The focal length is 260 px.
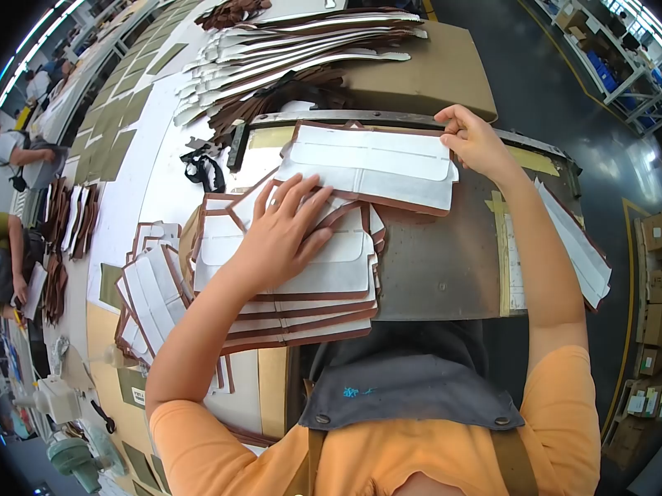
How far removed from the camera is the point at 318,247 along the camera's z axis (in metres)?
0.287

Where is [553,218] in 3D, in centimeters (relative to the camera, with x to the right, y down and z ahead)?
(36.6, -5.4, 29.8)

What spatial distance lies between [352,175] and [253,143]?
0.175 meters

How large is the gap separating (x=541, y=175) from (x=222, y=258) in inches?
20.79

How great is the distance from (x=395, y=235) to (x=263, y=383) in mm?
359

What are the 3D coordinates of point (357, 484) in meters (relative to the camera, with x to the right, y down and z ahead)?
(0.017, 0.191, 0.138)

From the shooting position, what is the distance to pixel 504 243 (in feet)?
1.004

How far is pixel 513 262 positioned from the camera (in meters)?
0.300

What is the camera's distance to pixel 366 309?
301mm

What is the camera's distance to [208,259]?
31.3 cm

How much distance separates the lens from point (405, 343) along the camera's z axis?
45.6 centimetres

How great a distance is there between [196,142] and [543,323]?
76.7 cm

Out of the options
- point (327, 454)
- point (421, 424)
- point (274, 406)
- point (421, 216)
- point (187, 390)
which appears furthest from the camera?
point (274, 406)

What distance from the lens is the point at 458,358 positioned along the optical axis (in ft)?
1.369

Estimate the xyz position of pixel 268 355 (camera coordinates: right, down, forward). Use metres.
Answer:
(-0.118, 0.196, 0.430)

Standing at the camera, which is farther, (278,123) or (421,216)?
(278,123)

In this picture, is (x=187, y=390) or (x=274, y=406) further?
(x=274, y=406)

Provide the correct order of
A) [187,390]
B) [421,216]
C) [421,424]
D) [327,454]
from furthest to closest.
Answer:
[421,216], [187,390], [421,424], [327,454]

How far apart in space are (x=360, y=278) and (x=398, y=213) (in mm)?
100

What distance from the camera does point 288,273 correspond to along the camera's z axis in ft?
0.889

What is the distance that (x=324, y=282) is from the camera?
11.97 inches

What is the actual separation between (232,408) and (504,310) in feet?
1.692
